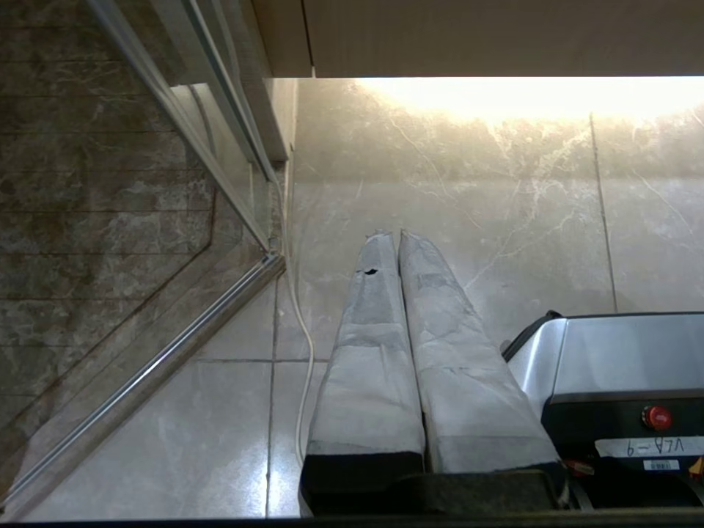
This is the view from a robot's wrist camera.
Quick one: depth of point (557, 207)?
A) 1.607 meters
B) 0.806 meters
C) 3.202 meters
D) 6.383 meters
B

For this photo, is point (244, 97) or point (108, 406) closer to the camera?
A) point (244, 97)
B) point (108, 406)
A

Quick check: how far is point (244, 97) from point (108, 406)?
A) 0.175 meters
B) 0.505 meters
C) 0.103 meters
D) 0.297 meters
B

Q: distance between point (470, 226) and point (136, 447)?
A) 0.265 meters
B) 0.625 meters
C) 0.961 meters
D) 0.407 meters
B

Tell me how far it is between point (98, 461) and point (557, 207).
A) 0.398 meters
B) 1.726 meters
C) 0.829 meters
D) 0.191 meters
C

